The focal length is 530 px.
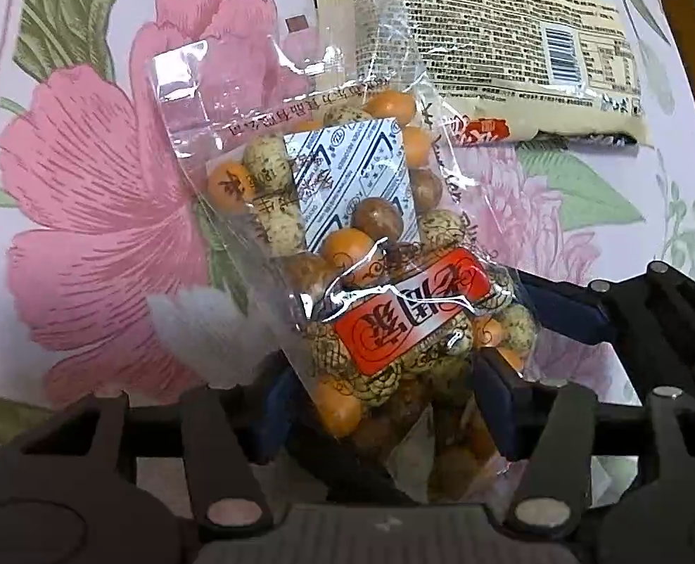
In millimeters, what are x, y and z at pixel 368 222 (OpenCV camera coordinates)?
(6, -15, 137)

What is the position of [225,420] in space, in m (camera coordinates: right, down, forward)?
(-0.022, 0.025, 0.089)

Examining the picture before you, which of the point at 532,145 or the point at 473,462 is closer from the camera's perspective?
the point at 473,462

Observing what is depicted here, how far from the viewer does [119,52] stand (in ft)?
0.54

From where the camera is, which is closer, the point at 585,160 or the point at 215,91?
the point at 215,91

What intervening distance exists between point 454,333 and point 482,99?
111mm

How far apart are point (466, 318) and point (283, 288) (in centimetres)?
4.9

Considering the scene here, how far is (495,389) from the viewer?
11.5 centimetres

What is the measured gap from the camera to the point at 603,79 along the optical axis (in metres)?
0.21

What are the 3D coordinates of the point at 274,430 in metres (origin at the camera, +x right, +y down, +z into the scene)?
(-0.016, 0.032, 0.111)

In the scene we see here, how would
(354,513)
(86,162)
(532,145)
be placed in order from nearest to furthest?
(354,513) → (86,162) → (532,145)

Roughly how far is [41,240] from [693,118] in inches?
15.97

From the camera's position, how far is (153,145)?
167mm

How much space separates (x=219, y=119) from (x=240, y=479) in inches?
5.12

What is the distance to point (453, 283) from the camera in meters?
0.14

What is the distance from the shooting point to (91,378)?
148 mm

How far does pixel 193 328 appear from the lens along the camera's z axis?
0.538 ft

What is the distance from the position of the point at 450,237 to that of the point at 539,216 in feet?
0.32

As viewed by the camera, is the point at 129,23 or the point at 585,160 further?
the point at 585,160

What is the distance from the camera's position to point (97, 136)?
160 mm

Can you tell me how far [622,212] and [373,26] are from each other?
162mm

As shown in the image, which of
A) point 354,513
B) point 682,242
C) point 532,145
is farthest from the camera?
point 682,242

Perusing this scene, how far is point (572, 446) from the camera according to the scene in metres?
0.07
